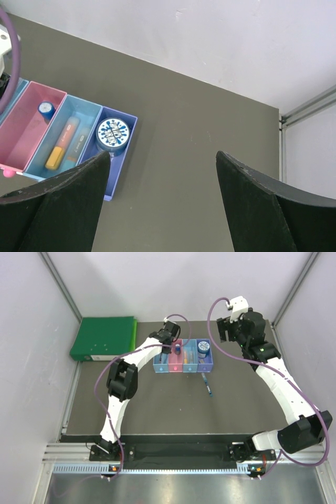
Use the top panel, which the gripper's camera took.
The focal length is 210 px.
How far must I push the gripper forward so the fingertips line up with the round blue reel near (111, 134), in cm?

16.7 centimeters.

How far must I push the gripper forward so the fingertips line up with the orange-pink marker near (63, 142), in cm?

17.1 centimeters.

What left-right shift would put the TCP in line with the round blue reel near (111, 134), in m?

Left by 0.106 meters.

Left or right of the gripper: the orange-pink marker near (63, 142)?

Left.

